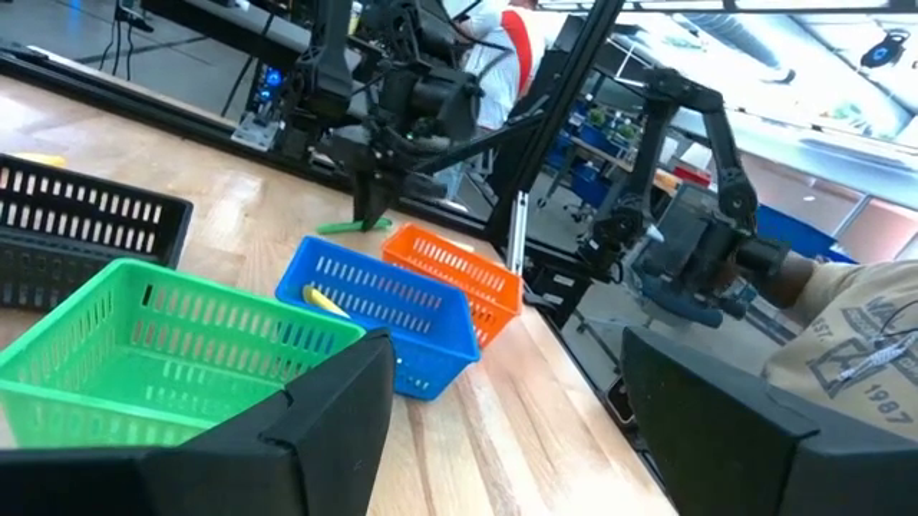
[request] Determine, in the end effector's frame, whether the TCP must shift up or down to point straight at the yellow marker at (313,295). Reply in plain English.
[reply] Go down.
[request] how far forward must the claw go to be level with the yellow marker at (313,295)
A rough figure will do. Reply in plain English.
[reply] Close to 26 centimetres.
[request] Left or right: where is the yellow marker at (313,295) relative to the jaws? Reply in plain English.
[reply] Left, judging by the image.
